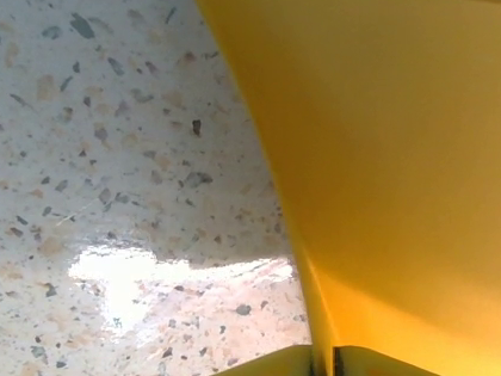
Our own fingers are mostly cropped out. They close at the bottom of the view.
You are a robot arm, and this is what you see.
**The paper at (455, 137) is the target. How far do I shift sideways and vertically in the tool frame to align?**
right by 3.1 cm; up by 3.4 cm

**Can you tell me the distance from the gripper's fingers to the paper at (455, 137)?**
6.1 cm

